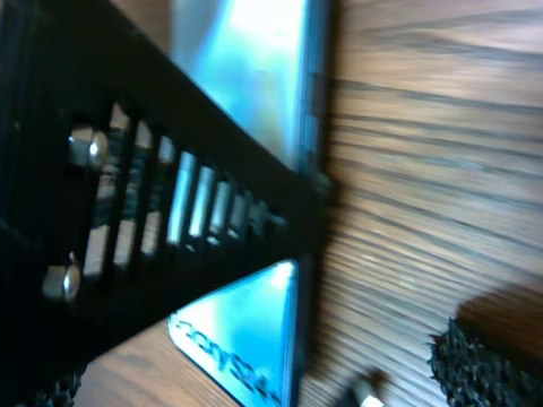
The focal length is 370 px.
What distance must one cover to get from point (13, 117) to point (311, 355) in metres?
0.118

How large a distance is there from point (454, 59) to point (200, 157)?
71 mm

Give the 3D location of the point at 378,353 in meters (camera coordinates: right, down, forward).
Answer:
(0.033, 0.047, 0.114)

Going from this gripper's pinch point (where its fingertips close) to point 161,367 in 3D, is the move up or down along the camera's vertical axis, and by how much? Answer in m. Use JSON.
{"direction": "down", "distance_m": 0.053}

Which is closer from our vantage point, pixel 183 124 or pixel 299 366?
pixel 183 124

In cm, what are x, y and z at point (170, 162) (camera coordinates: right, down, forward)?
(-1.8, -0.7, 6.5)

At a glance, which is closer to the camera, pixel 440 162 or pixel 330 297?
pixel 440 162

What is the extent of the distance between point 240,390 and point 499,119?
13.6 cm

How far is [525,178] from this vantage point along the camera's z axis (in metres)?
0.086

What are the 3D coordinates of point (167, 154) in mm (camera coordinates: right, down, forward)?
(-19, -9, 65)

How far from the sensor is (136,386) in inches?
8.37

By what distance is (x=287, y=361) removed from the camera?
0.129 m

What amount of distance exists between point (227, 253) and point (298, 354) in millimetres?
69

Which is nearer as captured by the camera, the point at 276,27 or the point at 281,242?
the point at 281,242

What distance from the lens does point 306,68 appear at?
11.2 cm

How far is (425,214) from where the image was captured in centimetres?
10.1

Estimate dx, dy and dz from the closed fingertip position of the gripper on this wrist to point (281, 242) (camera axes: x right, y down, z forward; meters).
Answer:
(0.003, -0.025, -0.004)

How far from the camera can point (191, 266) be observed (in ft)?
0.232

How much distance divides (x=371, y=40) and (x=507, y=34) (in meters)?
0.034

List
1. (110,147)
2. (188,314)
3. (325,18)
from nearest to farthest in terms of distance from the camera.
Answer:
(110,147) < (325,18) < (188,314)

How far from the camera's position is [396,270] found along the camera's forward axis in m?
0.108

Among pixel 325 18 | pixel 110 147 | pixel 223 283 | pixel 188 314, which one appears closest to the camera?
pixel 110 147

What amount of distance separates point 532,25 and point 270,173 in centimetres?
6.8

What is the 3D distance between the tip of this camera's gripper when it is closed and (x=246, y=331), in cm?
5.6

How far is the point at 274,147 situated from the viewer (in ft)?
0.430

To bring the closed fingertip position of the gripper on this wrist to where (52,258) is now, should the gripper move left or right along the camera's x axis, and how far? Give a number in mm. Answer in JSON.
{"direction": "left", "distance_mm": 28}

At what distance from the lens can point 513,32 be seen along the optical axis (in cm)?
8.4
